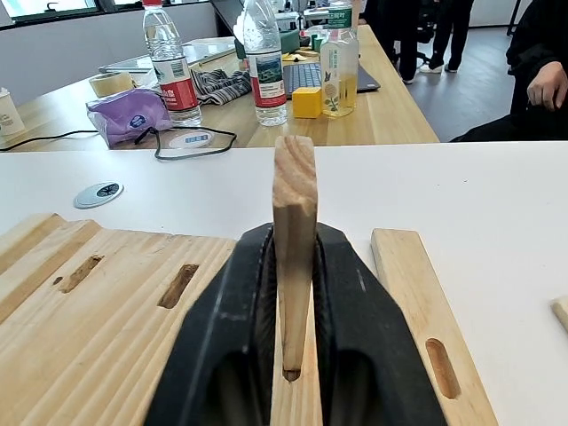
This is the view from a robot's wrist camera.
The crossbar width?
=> 11 millimetres
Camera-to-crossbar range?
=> 73 millimetres
